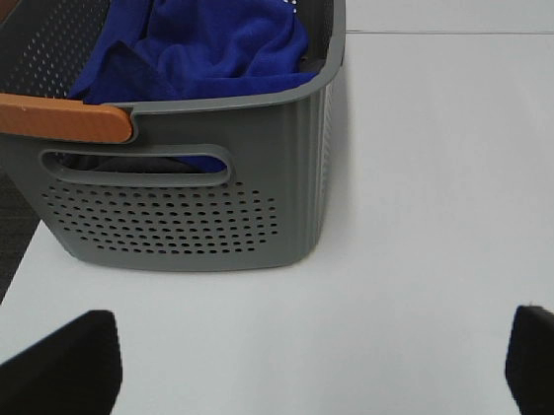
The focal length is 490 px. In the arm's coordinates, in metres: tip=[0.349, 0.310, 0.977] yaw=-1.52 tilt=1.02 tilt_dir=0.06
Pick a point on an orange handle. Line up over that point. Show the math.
Orange handle: at (65, 120)
Where the gripper would land: below the image
Error right in the image ≈ -0.140 m
Error up in the image ≈ 0.163 m
Image right, in the arm's axes = (cos(yaw), sin(yaw)) = (cos(-1.52), sin(-1.52)) = (0.051, -0.999)
Image up, in the arm's axes = (-sin(yaw), cos(yaw)) = (0.999, 0.051)
Move = error right * image right + error up * image up = -0.140 * (0.051, -0.999) + 0.163 * (0.999, 0.051) = (0.156, 0.148) m
New position = tip + move = (0.349, 0.310) + (0.156, 0.148) = (0.505, 0.458) m
Length of the move = sqrt(0.156^2 + 0.148^2) = 0.215 m
Lined up to begin with (within 0.02 m)? 0.215 >= 0.02, so no
